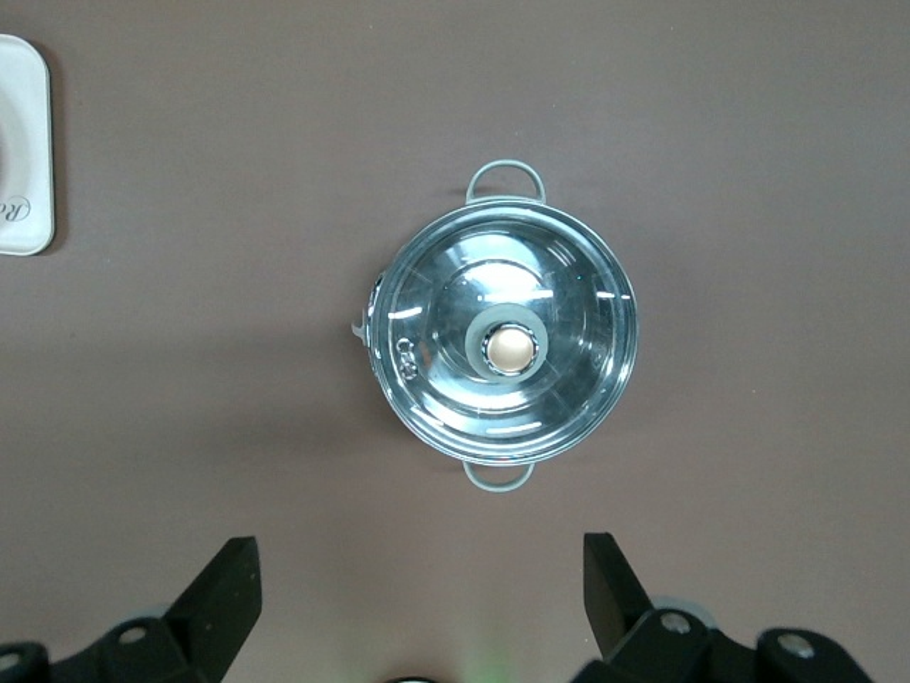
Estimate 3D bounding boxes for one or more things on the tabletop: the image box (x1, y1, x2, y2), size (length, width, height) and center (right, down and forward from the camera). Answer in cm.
- silver pot with lid: [354, 159, 638, 492], [27.7, 26.5, 17.9], [5.0, 1.1, 53.5] cm

